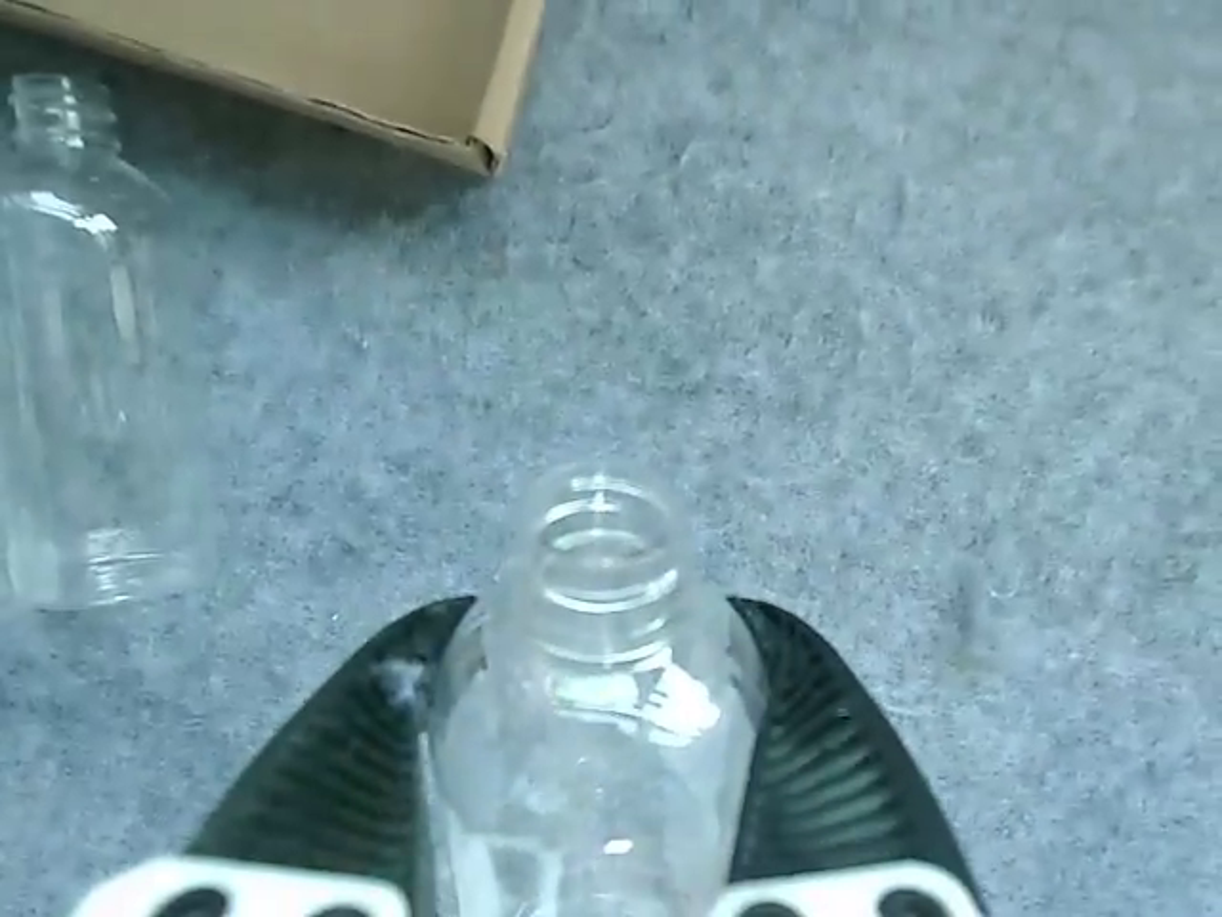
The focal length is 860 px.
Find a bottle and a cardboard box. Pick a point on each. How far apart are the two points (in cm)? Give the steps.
Bottle: at (104, 514), depth ≈ 21.5 cm
Cardboard box: at (422, 75), depth ≈ 20.2 cm
Gap in the image plane ≈ 13.2 cm
Depth gap = 21.5 - 20.2 = 1.3 cm
Total distance = sqrt(gap in the image plane^2 + depth gap^2) = sqrt(13.2^2 + 1.3^2) = 13.3 cm
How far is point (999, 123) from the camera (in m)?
0.220
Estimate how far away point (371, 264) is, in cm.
21.0
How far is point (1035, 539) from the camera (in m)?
0.243
